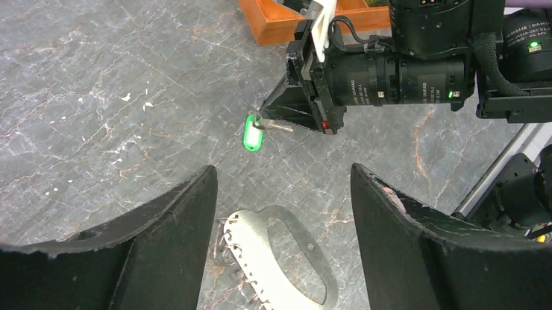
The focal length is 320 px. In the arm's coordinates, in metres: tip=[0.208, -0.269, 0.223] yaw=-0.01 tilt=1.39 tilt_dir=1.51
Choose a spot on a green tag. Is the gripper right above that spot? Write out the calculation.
Green tag: pixel (252, 138)
Going straight down, the gripper lands at: (227, 247)
Offset right in the image ≈ 0.020 m
Offset up in the image ≈ 0.125 m
Image right, in the arm's axes = (cos(yaw), sin(yaw)) = (cos(-0.01), sin(-0.01)) = (1.000, -0.010)
Image up, in the arm's axes = (-sin(yaw), cos(yaw)) = (0.010, 1.000)
Move = offset right × image right + offset up × image up = 0.020 × (1.000, -0.010) + 0.125 × (0.010, 1.000) = (0.021, 0.125) m
Goal = tip + move = (0.208, -0.269) + (0.021, 0.125) = (0.229, -0.144) m
Distance to move = √(0.021² + 0.125²) = 0.127 m
Lined up (within 0.02 m)? 0.127 ≥ 0.02, so no
